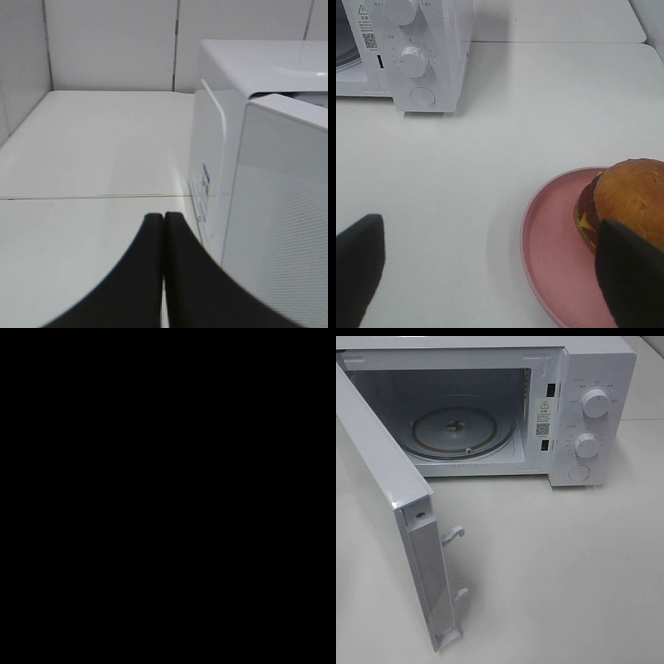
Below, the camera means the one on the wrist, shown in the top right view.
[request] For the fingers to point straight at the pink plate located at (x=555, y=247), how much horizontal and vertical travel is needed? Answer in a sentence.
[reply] Before approaching the pink plate located at (x=555, y=247), the arm must first move 0.069m to the right and 0.152m down.
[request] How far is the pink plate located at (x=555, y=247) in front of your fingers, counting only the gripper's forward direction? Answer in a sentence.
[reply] The approach-axis offset between the TCP and the pink plate located at (x=555, y=247) is 0.202m.
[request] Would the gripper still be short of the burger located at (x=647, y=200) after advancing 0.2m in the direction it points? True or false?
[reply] false
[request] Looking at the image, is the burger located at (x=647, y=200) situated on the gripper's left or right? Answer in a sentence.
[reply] The burger located at (x=647, y=200) lies to the gripper's right.
